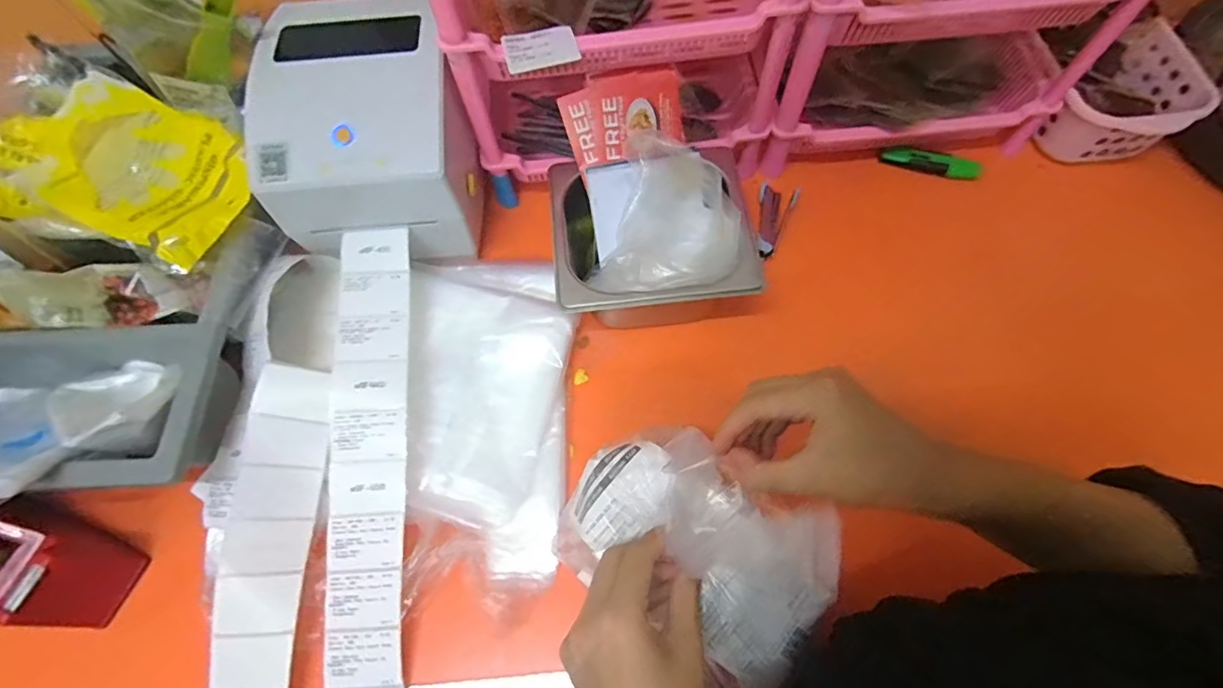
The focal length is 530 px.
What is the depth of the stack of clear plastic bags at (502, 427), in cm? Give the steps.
Edges: (502, 264), (495, 593)
True size across the line of sight ~ 30.2 cm
Size in pixels = sqrt((502 - 495)**2 + (593 - 264)**2) = 329 px
Distance from the camera = focal length * true size / size in pixels = 530 * 30.2 / 329 = 48.7 cm
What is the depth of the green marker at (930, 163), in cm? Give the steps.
Edges: (882, 151), (980, 174)
True size across the line of sight ~ 11.4 cm
Size in pixels = sqrt((980 - 882)**2 + (174 - 151)**2) = 101 px
Distance from the camera = focal length * true size / size in pixels = 530 * 11.4 / 101 = 59.8 cm
